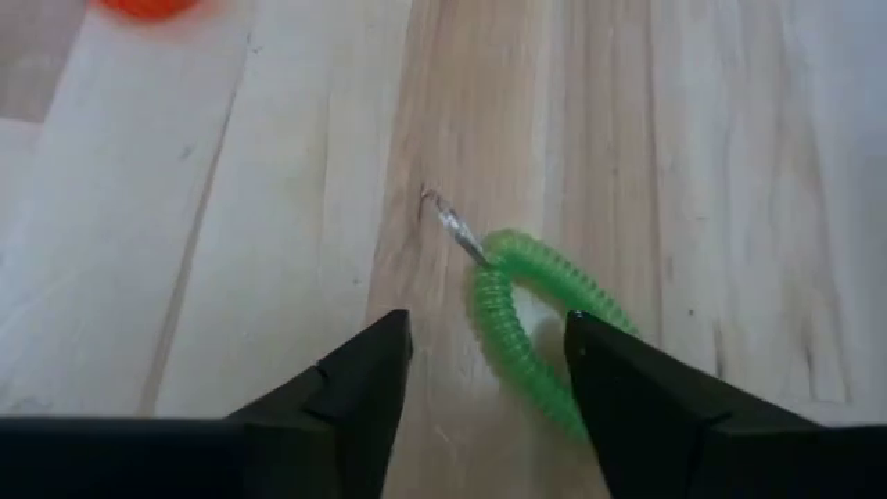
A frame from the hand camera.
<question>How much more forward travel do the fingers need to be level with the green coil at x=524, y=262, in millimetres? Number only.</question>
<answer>7</answer>
